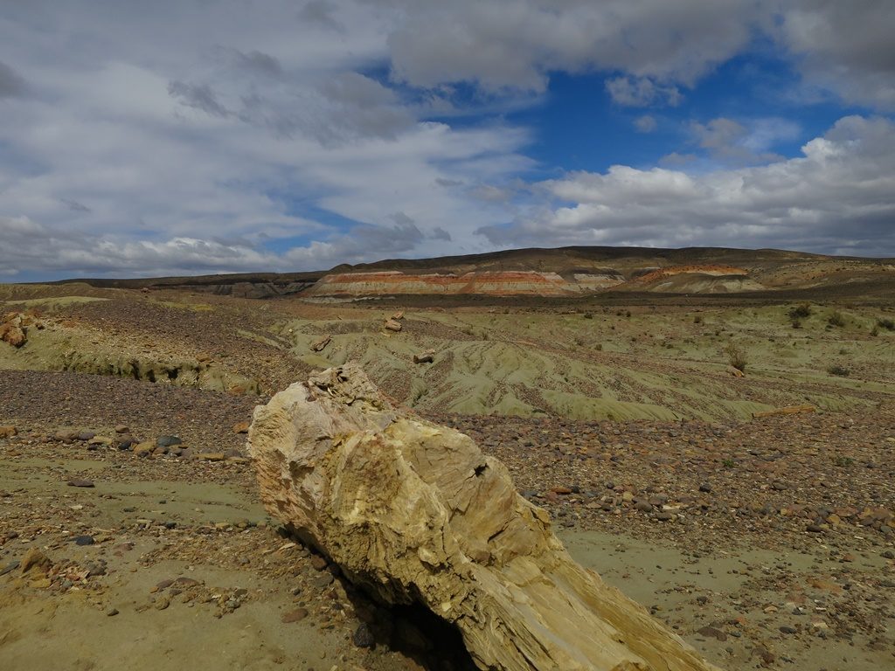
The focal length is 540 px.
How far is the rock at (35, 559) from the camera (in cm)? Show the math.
Edge pixels: (19, 562), (52, 562)
True size: about 31.8 cm
Apparent size = 52 - 19 = 33 px
Distance from the camera = focal length * true size / apparent size = 540 * 31.8 / 33 = 520.4 cm
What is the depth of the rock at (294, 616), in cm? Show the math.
Edge pixels: (281, 620), (307, 611)
True size: about 25.5 cm
Apparent size = sqrt((307 - 281)^2 + (620 - 611)^2) = 28 px
Distance from the camera = focal length * true size / apparent size = 540 * 25.5 / 28 = 491.8 cm
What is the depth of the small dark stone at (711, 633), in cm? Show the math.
Edge pixels: (698, 630), (727, 637)
True size: about 31.7 cm
Apparent size = sqrt((727 - 698)^2 + (637 - 630)^2) = 30 px
Distance from the camera = focal length * true size / apparent size = 540 * 31.7 / 30 = 570.6 cm
